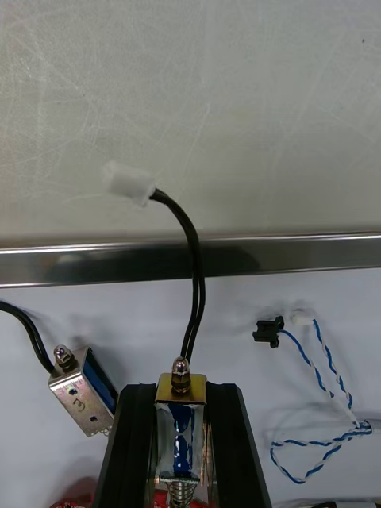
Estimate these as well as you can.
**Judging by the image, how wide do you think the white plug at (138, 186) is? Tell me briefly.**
Looks like 10 millimetres.

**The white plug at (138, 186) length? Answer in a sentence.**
My estimate is 19 millimetres.

